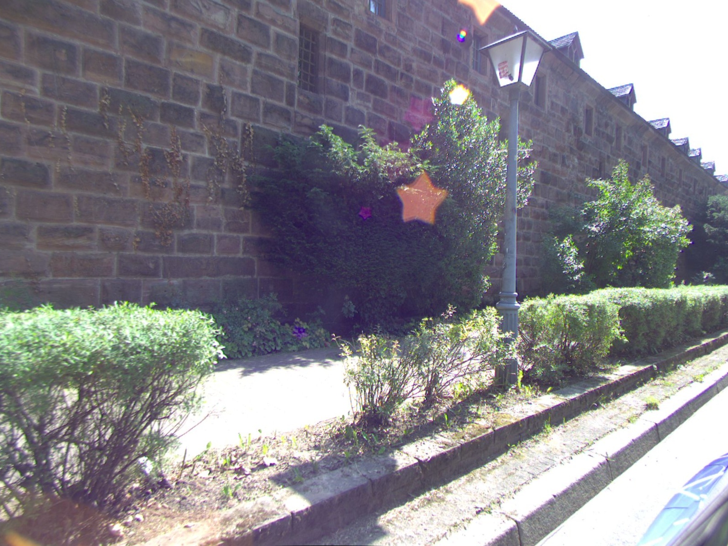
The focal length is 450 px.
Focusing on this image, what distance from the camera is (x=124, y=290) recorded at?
6.54 metres

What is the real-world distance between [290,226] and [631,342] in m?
5.51

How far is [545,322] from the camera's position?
17.8ft

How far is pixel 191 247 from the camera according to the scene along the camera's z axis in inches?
285

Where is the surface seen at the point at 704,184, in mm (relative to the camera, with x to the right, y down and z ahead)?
(24696, -6240, 34886)

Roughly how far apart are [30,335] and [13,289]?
835mm

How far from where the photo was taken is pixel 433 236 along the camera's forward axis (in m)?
9.16

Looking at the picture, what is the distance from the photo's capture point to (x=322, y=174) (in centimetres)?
815

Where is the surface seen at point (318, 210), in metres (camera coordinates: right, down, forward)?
(-0.81, -1.05, 7.87)

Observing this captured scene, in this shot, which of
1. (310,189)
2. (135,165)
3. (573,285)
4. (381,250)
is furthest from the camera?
(573,285)

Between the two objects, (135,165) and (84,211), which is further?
(135,165)

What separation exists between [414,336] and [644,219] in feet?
36.8

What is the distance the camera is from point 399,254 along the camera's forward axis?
27.7 ft

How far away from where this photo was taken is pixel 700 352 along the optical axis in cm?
745

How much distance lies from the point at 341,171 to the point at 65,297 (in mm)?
4583

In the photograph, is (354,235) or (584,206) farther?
(584,206)

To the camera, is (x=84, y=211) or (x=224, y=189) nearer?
(x=84, y=211)

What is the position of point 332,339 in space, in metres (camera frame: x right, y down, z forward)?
(-0.56, 1.14, 7.99)

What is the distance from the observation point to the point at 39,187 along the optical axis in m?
5.76

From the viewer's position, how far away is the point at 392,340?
26.5ft

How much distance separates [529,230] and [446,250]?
757 centimetres

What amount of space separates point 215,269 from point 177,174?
1.64 meters

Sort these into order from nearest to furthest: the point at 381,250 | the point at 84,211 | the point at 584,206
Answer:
1. the point at 84,211
2. the point at 381,250
3. the point at 584,206
